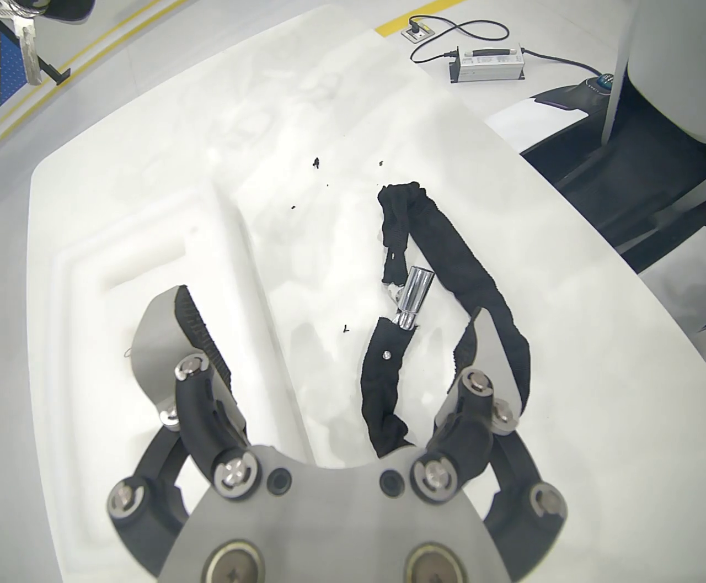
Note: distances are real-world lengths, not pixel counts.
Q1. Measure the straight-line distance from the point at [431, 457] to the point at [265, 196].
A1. roughly 305 millimetres

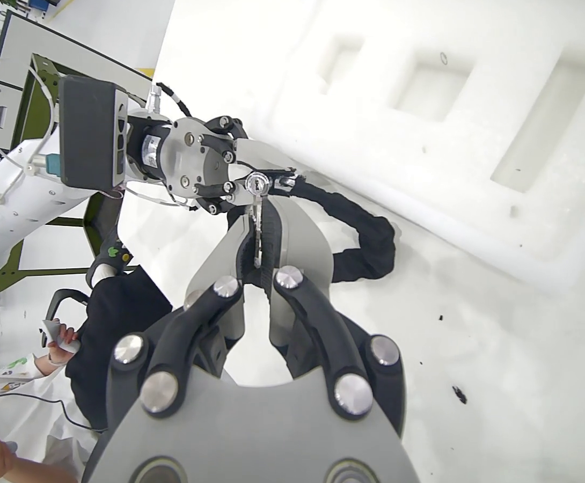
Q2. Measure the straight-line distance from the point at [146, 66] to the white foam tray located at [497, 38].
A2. roughly 2304 millimetres

